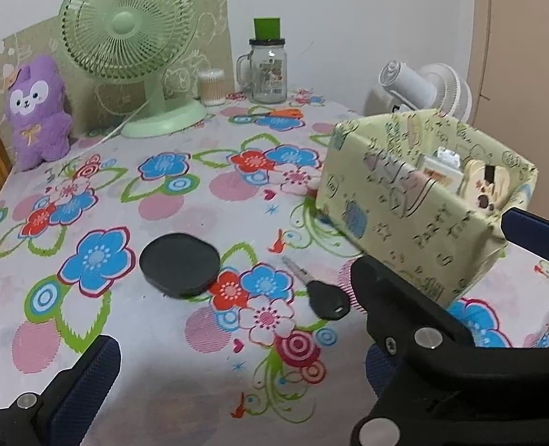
[INFO] the spot at pixel (224, 292) depth estimate: 9 inches
[INFO] the spot at pixel (408, 137) depth (from camera): 12 inches
[INFO] sensor-to-spot at pixel (183, 182) distance: 14 inches
